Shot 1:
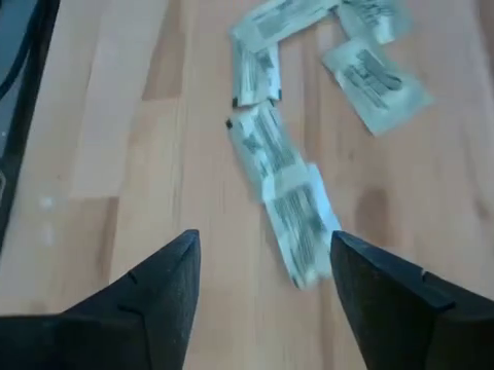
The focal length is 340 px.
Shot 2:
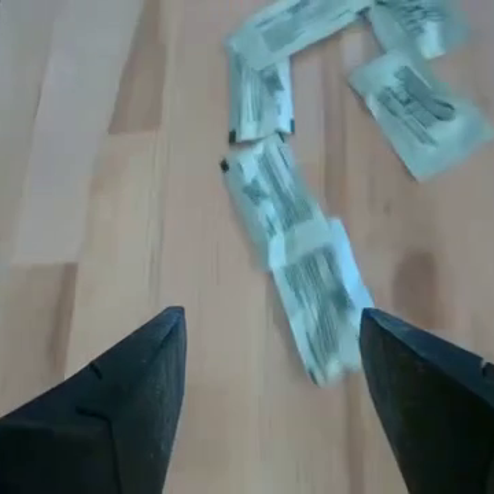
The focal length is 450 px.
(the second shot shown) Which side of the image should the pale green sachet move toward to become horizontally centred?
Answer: left
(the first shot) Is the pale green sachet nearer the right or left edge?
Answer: right
